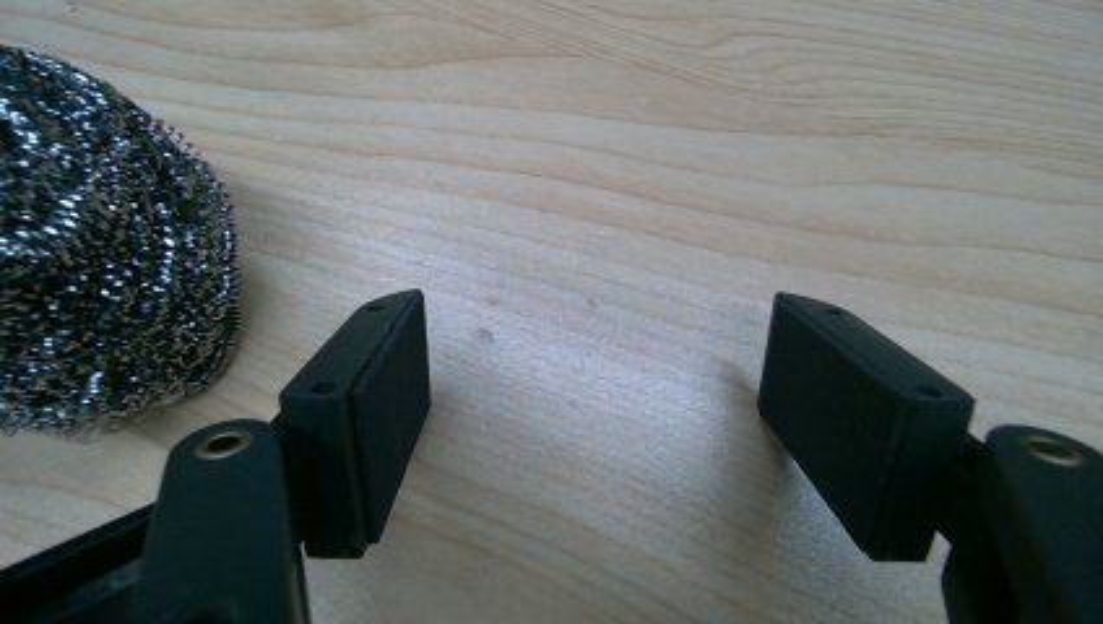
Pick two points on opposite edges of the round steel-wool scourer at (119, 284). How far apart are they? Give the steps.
Physical size ≈ 5.4 cm
Opposite edges: (119, 94), (119, 427)
Apparent size = 427 − 94 = 333 px
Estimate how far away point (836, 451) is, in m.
0.07
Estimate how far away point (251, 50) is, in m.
0.15
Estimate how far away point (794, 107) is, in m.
0.14
